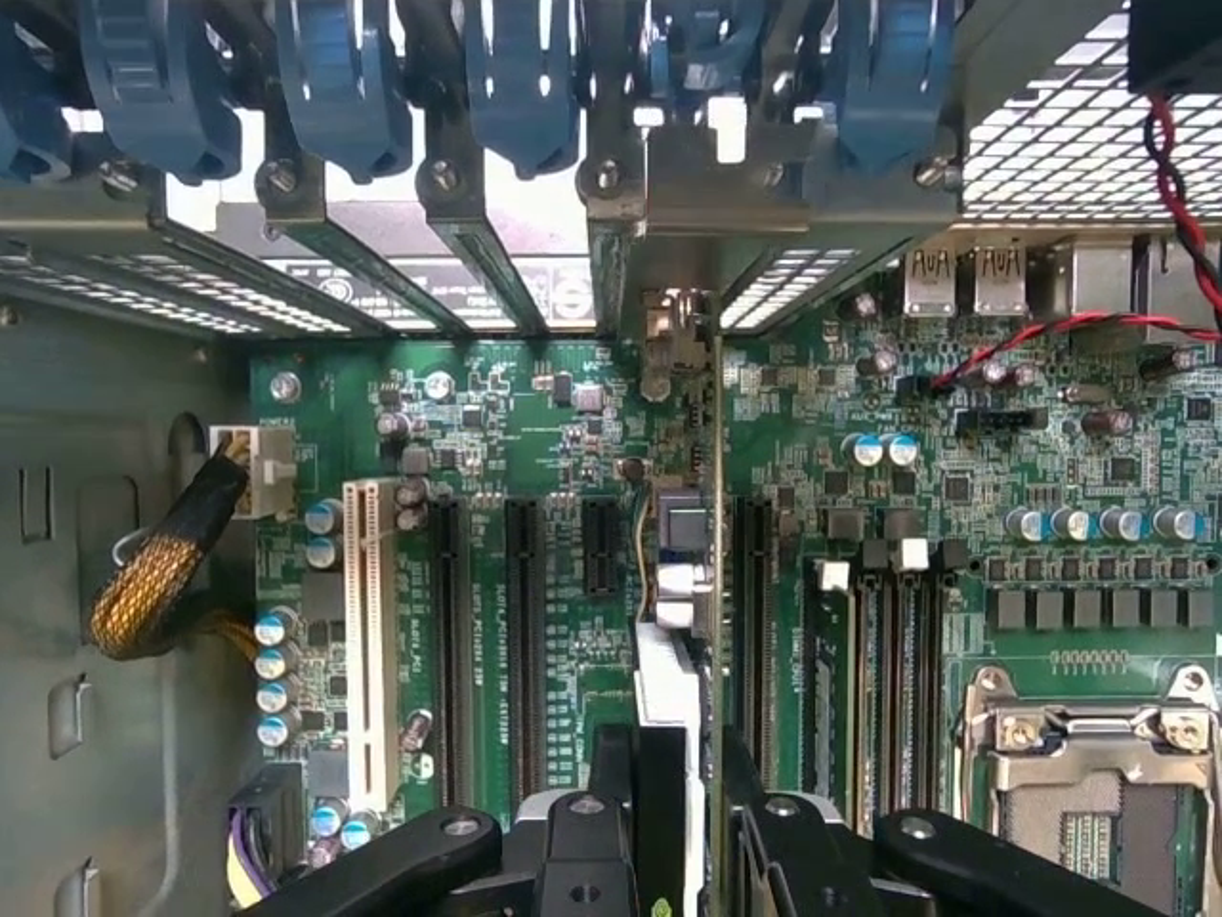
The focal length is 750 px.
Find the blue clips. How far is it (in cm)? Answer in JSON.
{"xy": [480, 79], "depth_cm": 7.9}
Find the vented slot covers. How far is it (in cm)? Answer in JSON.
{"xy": [802, 287], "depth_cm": 13.9}
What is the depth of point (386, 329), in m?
0.19
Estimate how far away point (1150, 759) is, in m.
0.20
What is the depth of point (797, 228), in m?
0.10
